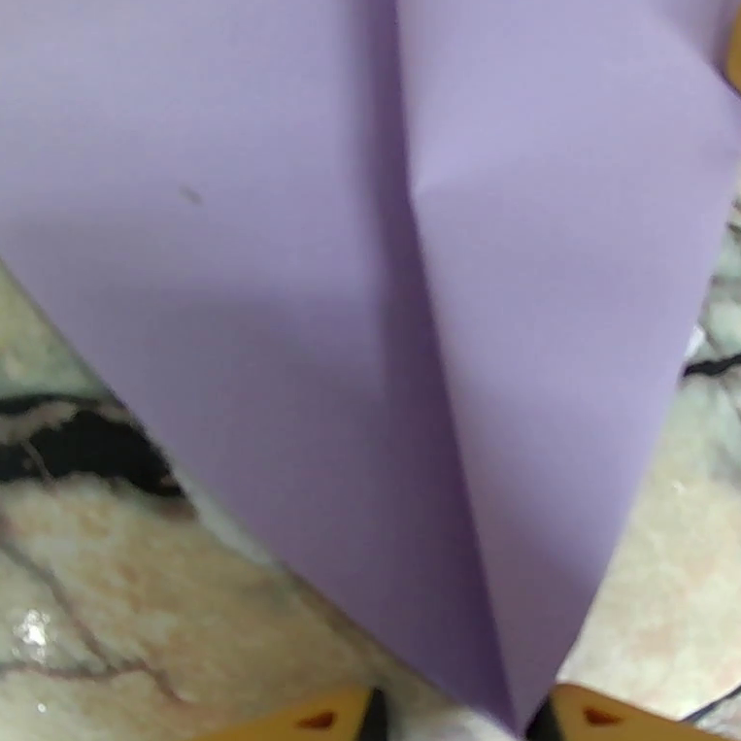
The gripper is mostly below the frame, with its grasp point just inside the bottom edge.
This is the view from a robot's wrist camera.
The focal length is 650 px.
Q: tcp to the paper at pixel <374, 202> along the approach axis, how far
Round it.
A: About 2 cm.
